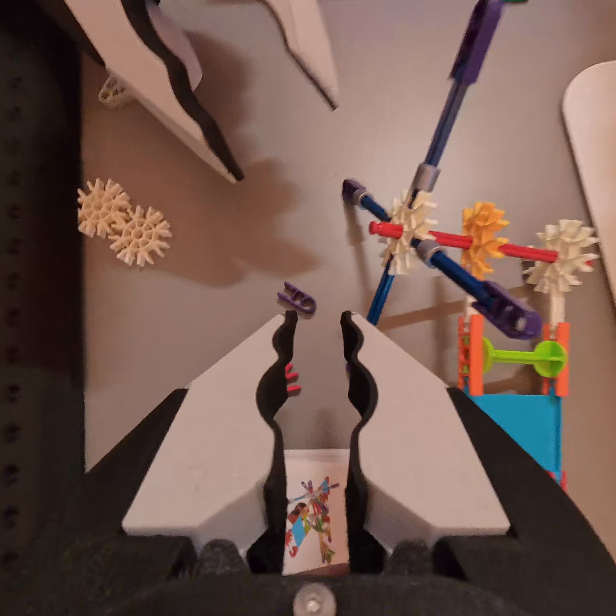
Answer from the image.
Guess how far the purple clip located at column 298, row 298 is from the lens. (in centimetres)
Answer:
22.3
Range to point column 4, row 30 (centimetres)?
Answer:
26.9
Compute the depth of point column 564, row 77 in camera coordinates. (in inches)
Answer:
9.6
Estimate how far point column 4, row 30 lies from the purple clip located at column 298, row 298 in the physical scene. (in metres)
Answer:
0.258
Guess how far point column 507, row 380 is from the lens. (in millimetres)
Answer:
197
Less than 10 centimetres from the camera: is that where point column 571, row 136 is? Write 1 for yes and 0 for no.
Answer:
0
